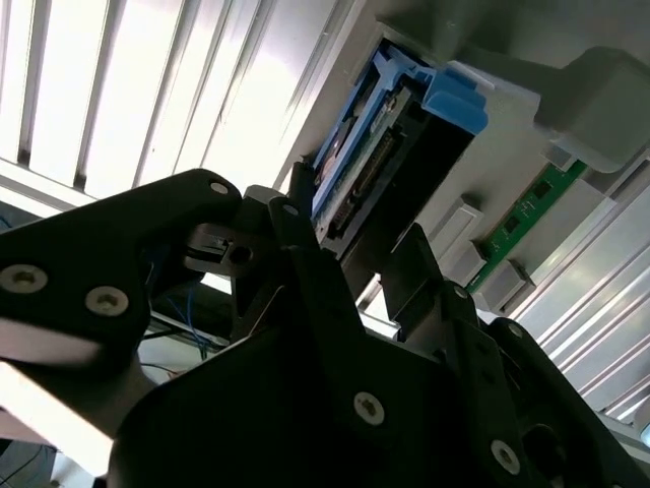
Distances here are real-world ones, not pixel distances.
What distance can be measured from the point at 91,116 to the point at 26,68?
1.76 inches

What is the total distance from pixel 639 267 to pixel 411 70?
0.979 ft

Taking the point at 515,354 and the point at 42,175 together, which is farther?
the point at 42,175

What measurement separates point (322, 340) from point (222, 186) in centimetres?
5.7

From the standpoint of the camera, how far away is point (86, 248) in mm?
72

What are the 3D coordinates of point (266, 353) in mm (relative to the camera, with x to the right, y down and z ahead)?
(-11, 21, 75)

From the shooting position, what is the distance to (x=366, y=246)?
129 mm

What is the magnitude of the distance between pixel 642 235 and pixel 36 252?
0.367 meters

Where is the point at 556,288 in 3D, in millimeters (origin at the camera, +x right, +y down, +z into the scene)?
(188, 38, 323)

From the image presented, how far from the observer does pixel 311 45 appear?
0.241 metres

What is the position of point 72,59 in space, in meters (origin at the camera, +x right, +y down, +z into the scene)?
(-0.158, -0.115, 0.250)

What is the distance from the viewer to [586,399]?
38.9 centimetres

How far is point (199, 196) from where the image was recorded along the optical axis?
0.101m

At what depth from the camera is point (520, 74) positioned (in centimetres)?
15.0

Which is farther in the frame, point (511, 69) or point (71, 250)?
point (511, 69)

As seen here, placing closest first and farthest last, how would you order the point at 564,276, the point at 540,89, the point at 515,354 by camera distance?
the point at 515,354
the point at 540,89
the point at 564,276

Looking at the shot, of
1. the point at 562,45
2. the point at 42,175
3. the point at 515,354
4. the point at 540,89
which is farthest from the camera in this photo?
the point at 42,175

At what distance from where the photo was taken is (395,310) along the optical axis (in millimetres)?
134

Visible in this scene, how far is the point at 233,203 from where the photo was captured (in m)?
0.108

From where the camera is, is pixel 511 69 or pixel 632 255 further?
pixel 632 255

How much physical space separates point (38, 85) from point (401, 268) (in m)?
0.268

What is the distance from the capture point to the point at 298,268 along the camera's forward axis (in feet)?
0.292

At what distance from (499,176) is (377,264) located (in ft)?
0.580
